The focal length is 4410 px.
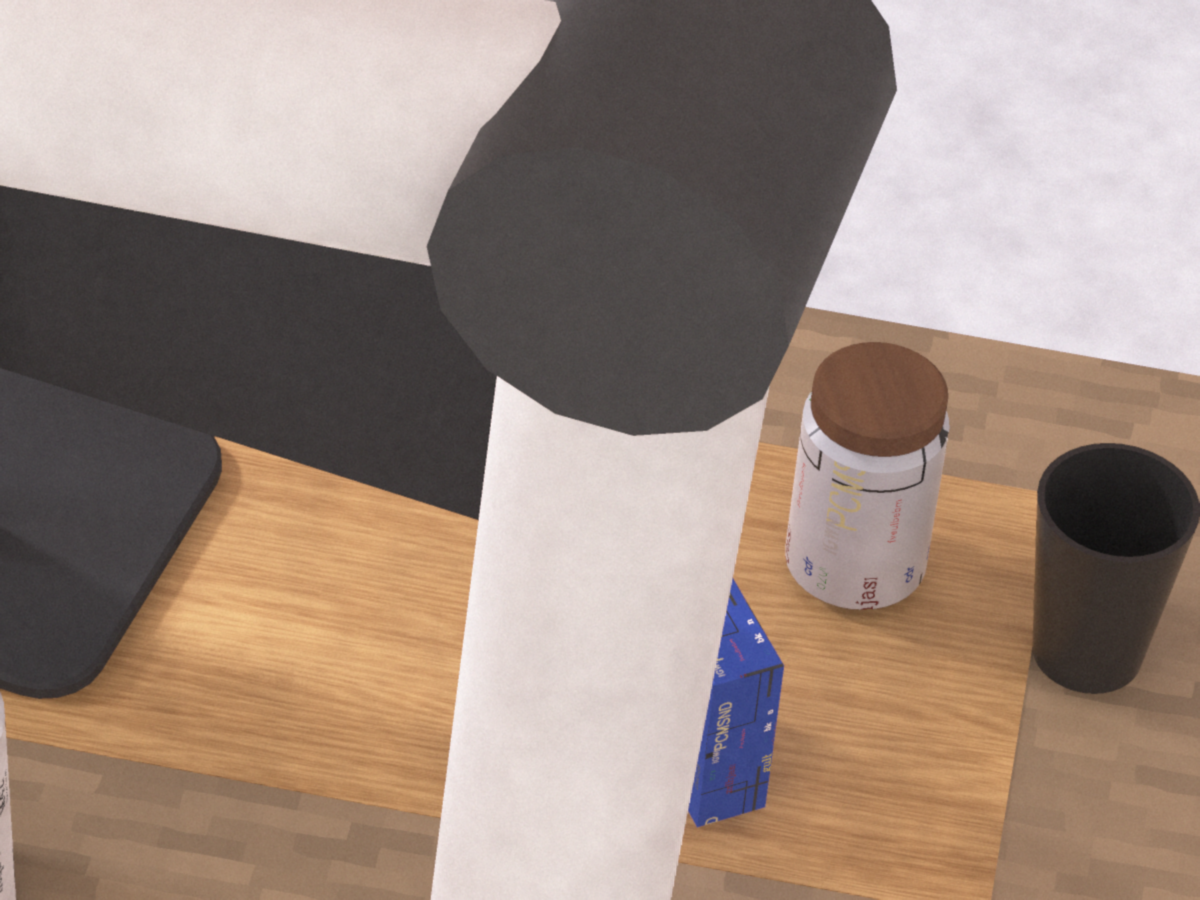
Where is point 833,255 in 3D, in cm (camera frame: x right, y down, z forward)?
(17.4, -14.5, 328.2)

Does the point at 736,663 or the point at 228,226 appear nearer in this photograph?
the point at 228,226

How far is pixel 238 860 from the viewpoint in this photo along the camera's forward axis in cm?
179.8

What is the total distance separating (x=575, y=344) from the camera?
108.8 cm

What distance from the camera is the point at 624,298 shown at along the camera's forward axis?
1.072 meters

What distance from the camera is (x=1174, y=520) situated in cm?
185.7

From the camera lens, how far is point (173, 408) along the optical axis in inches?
71.49

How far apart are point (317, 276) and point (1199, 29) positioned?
1.870 meters

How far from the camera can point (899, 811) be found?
1836mm

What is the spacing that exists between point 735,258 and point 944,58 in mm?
2419

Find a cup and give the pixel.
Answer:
(1106, 561)

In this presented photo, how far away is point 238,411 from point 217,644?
12.5cm

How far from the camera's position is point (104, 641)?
1862 mm

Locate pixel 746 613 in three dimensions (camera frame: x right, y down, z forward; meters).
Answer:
(0.059, 0.066, 1.785)

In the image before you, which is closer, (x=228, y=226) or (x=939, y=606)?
(x=228, y=226)

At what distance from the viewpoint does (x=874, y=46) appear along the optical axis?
1.111 meters

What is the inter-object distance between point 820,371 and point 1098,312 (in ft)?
4.691

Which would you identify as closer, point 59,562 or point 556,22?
point 556,22
